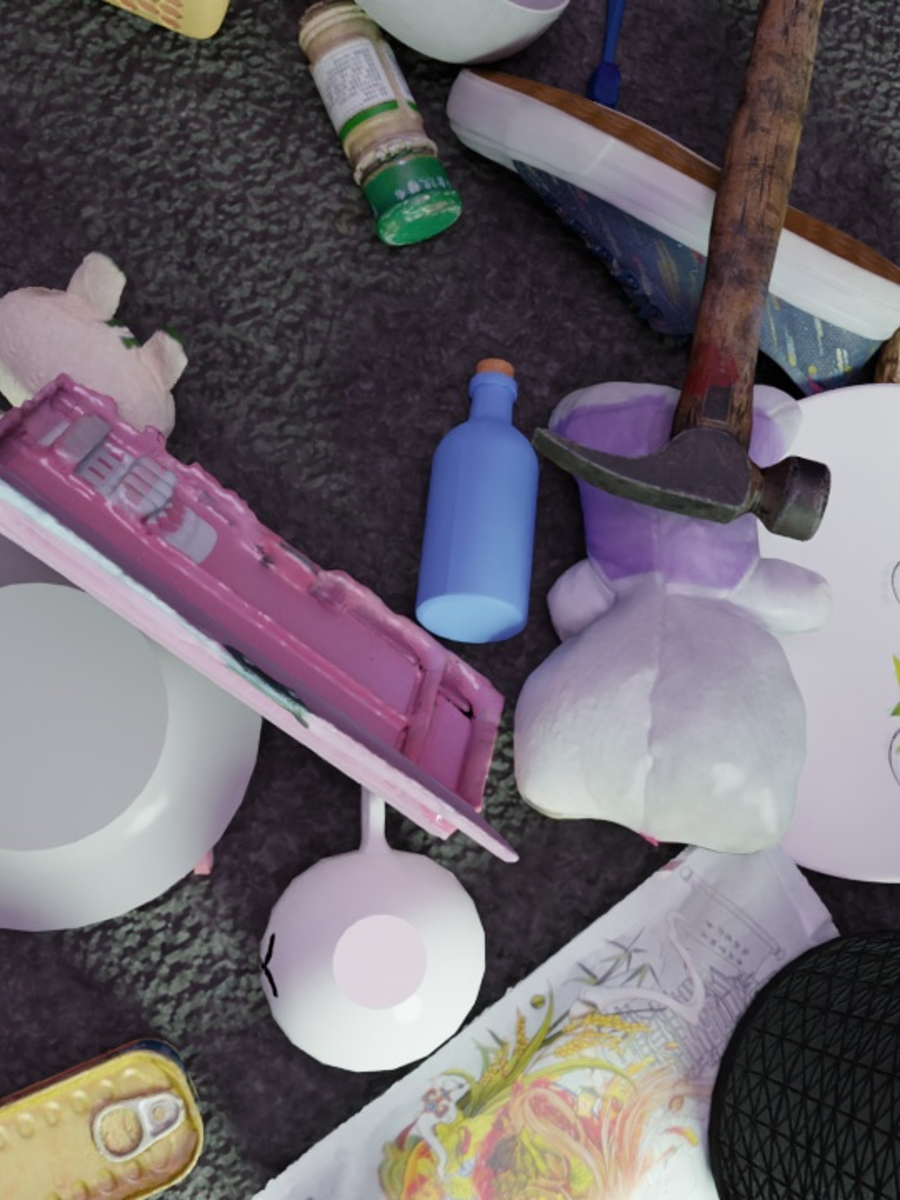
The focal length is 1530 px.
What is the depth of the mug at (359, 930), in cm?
63.0
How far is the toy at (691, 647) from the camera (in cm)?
66.7
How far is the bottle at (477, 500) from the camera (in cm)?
68.1
